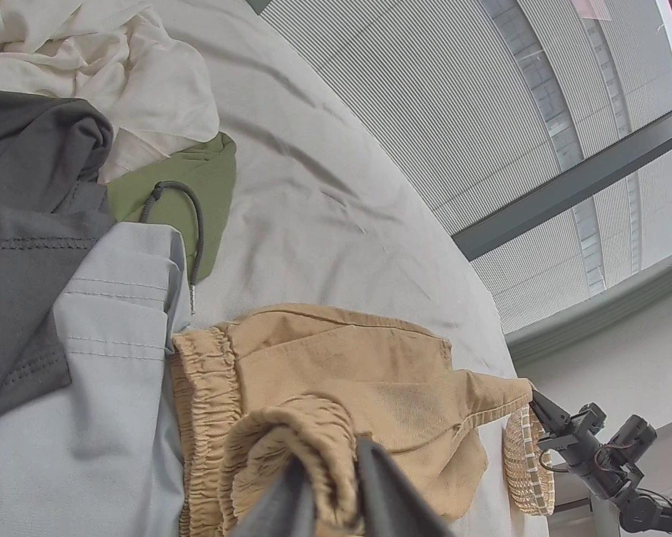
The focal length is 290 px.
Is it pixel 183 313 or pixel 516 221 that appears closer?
pixel 183 313

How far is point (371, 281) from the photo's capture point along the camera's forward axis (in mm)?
391

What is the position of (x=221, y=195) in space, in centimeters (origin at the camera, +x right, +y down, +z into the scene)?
(-9.2, -6.0, 21.8)

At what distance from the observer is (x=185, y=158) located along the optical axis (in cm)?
18.7

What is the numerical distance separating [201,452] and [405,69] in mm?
1218

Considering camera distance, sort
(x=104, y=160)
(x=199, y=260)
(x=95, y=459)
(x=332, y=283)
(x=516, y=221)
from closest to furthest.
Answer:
(x=95, y=459) → (x=104, y=160) → (x=199, y=260) → (x=332, y=283) → (x=516, y=221)

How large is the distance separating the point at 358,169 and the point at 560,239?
52.79 inches

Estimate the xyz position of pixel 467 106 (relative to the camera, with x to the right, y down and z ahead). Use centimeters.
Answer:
(52.3, -65.7, 101.4)

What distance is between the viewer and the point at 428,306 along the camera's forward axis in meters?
0.519

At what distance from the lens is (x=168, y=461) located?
0.361 ft

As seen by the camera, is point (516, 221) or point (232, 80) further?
point (516, 221)

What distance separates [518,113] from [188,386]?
1400 mm

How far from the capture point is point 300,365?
0.189 m

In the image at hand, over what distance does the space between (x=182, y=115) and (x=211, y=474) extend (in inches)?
9.55

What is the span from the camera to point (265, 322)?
18.4cm

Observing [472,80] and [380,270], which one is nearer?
[380,270]

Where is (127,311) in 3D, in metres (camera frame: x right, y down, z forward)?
(-0.096, 0.018, 0.113)

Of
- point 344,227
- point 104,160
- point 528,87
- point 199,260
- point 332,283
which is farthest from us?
point 528,87

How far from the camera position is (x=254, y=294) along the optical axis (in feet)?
0.744

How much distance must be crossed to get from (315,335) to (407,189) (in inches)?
33.77

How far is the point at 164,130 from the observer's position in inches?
6.91

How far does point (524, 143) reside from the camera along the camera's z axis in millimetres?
1085

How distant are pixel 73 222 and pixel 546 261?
1826 mm
